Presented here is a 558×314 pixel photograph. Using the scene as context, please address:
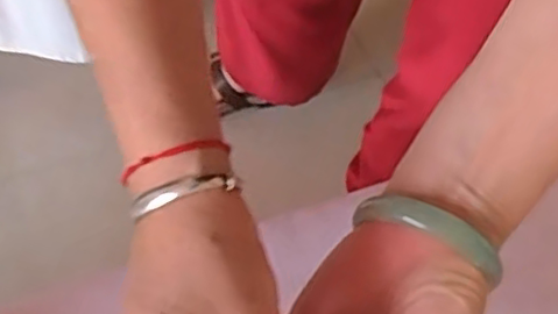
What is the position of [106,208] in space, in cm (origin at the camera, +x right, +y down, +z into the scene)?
(-26.7, 8.0, 110.2)

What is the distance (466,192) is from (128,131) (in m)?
0.139

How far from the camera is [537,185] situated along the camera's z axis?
1.006ft

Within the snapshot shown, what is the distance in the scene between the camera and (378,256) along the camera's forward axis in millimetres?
313

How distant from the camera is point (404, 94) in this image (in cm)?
69.9

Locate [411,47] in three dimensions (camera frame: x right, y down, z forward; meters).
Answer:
(0.114, -0.094, 0.659)

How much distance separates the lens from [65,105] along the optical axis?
1.113 meters

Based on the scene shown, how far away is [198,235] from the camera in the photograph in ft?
0.853

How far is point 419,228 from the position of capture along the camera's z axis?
307 mm

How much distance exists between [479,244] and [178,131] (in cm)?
12.9

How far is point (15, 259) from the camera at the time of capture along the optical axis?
39.85 inches

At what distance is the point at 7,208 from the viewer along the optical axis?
1.023 m

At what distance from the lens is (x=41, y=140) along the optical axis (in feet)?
3.539

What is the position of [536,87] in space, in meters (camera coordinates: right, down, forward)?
(0.101, -0.026, 0.301)
